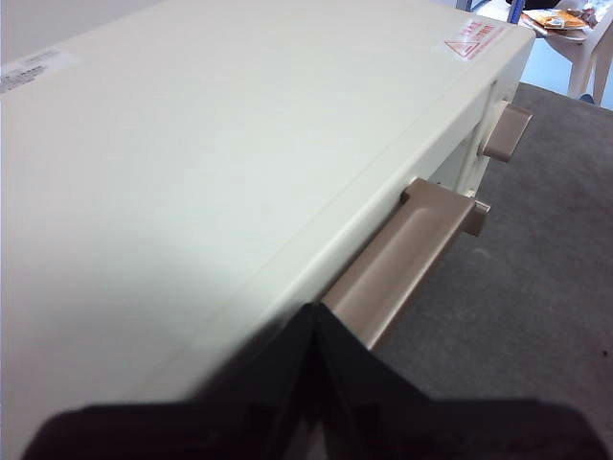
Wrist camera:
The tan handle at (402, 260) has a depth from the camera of 15.6 centimeters.
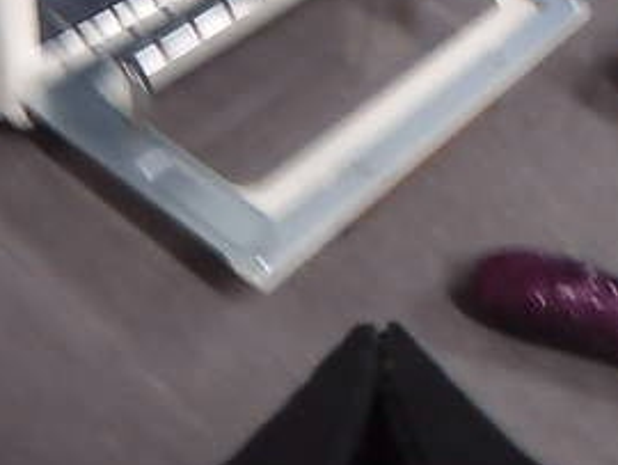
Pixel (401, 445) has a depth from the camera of 10.1 centimeters.
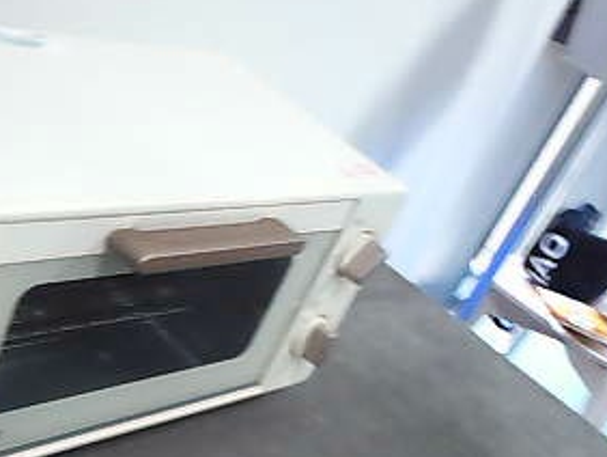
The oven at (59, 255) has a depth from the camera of 46.7 centimeters.
